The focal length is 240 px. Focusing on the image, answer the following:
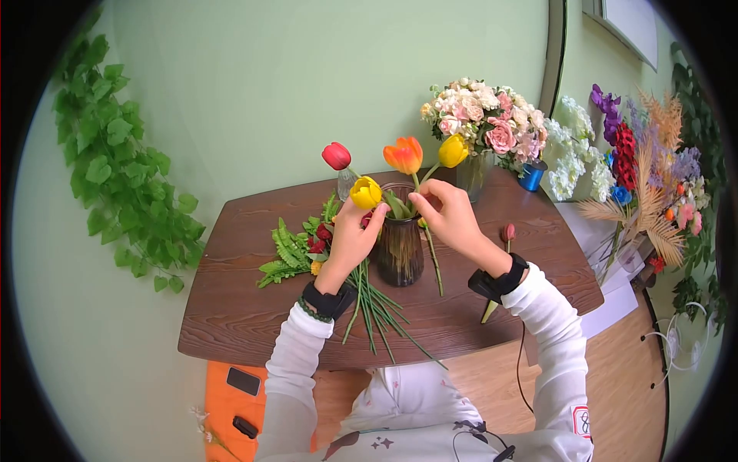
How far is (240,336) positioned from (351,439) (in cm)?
36.4

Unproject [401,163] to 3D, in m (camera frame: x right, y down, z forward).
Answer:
(0.031, -0.089, 0.257)

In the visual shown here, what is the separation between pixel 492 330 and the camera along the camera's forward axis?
424mm

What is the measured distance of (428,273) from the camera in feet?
1.71

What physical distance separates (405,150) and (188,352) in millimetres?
689

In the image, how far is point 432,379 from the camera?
47.5cm

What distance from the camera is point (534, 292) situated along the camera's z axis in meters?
0.26

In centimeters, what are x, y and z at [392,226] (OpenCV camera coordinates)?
(3.1, -2.6, 38.0)

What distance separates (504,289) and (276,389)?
1.182 ft

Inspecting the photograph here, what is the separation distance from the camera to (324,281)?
0.33m

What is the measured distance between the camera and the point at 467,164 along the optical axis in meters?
0.56

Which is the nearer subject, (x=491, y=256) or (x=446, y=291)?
(x=491, y=256)

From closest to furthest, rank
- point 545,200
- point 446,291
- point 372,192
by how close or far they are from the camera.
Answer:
point 372,192 → point 446,291 → point 545,200

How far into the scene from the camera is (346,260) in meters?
0.34

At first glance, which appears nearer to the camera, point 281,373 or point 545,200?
point 281,373

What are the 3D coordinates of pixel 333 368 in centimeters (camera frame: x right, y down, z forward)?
(-8.0, 25.1, 41.9)

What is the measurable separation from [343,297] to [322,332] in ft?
0.22

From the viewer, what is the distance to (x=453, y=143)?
29.2 cm

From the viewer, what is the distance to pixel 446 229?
292 millimetres

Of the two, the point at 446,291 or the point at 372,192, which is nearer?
the point at 372,192

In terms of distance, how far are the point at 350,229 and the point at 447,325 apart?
28.2cm

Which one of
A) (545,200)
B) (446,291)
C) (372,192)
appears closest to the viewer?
(372,192)

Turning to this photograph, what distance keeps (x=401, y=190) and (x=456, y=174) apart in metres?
0.30
